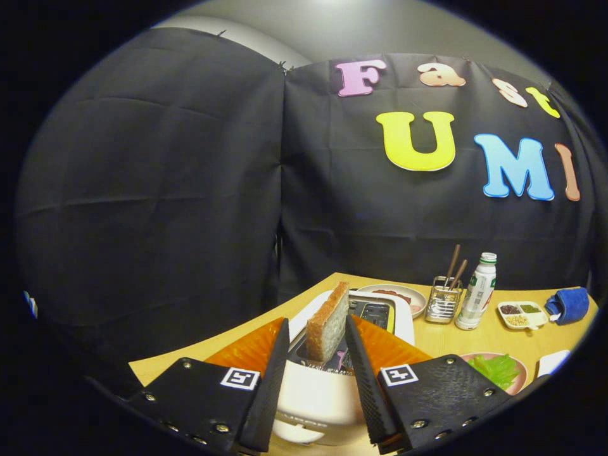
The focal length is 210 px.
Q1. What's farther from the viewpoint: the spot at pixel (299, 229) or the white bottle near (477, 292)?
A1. the spot at pixel (299, 229)

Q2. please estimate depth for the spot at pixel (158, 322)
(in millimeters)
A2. around 530 millimeters

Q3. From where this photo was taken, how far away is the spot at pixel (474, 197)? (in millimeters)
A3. around 564 millimeters

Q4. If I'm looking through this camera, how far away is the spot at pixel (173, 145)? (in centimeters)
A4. around 56.1 centimeters

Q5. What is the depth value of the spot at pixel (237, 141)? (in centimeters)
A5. around 75.9 centimeters

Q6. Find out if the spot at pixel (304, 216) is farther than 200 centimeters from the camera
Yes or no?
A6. no

